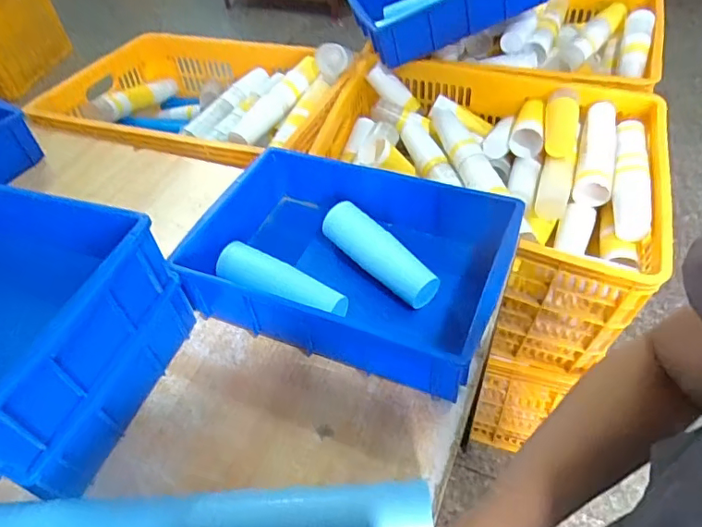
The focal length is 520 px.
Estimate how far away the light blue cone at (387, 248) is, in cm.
73.4
